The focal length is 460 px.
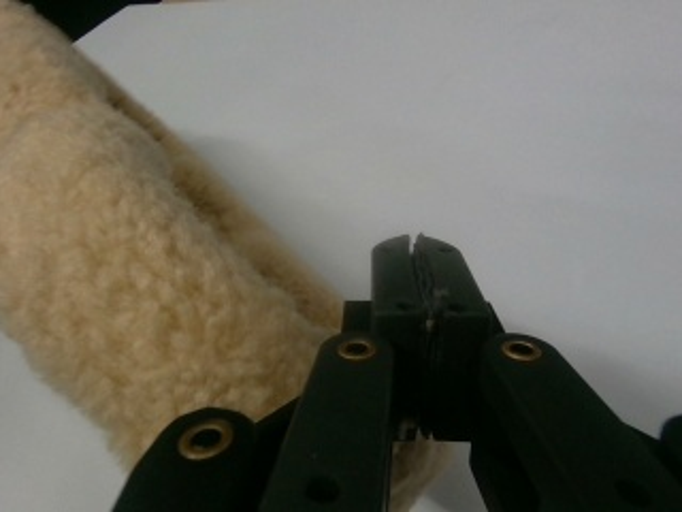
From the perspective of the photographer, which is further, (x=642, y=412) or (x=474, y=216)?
(x=474, y=216)

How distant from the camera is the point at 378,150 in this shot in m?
0.261

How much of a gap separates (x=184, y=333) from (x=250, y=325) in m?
0.014

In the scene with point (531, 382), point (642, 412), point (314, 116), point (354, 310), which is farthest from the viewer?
point (314, 116)

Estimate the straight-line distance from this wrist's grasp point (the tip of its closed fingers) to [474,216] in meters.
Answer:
0.109

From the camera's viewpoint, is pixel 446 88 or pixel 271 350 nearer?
pixel 271 350

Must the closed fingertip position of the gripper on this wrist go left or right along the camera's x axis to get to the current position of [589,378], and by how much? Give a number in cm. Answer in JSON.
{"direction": "right", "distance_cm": 6.7}

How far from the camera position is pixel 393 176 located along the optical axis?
0.243 m

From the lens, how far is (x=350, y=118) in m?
0.290

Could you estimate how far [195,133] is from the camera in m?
0.340

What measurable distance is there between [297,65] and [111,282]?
297 mm

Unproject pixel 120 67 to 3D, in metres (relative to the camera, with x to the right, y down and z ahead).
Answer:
(-0.222, -0.191, 0.478)

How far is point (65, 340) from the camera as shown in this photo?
106 millimetres

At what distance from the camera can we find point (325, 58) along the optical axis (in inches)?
13.88

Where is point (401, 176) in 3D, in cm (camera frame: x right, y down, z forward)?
(3.2, -4.2, 24.0)

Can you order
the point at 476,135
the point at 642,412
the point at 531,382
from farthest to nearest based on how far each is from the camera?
the point at 476,135 > the point at 642,412 > the point at 531,382

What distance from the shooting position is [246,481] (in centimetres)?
5.4

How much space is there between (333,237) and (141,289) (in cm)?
13.2

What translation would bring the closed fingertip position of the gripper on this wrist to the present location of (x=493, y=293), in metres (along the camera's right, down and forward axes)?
(0.045, 0.008, 0.069)

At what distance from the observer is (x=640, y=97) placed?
0.222 meters

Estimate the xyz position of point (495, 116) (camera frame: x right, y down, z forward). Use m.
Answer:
(0.084, -0.076, 0.247)

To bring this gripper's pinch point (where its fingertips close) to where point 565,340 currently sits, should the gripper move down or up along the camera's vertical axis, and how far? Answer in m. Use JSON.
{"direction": "down", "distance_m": 0.023}

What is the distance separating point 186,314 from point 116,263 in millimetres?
23

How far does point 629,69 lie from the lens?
0.237 m

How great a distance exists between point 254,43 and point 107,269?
0.359 metres

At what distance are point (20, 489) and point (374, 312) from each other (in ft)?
0.646

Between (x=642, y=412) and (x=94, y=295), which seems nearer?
(x=94, y=295)
